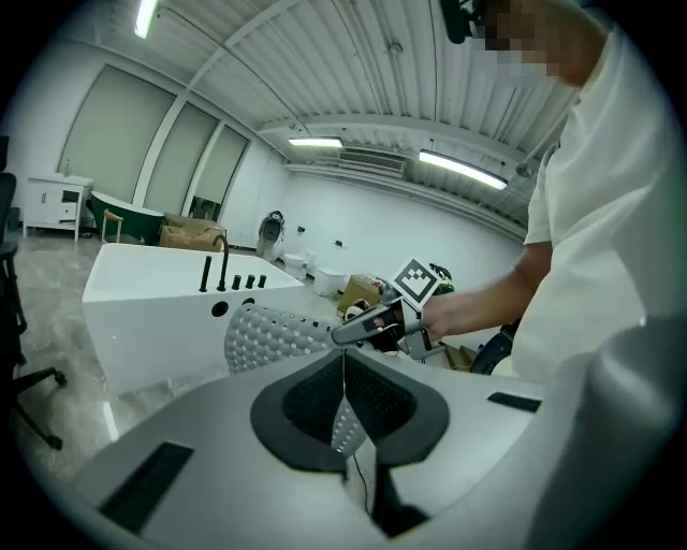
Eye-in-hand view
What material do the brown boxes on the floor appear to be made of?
Cardboard.
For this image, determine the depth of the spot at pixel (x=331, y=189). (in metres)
Somewhere near 3.67 m.
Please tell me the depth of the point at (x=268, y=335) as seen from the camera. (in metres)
Roughly 0.28 m from the viewpoint.
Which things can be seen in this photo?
A white bathtub with dark fittings, a green tub, a white cabinet, cardboard boxes, part of an office chair, a perforated grey object, gripper devices and a person in a pale shirt are in view.
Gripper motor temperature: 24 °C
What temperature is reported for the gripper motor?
24 °C.
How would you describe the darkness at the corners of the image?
Black, rounded vignetting.
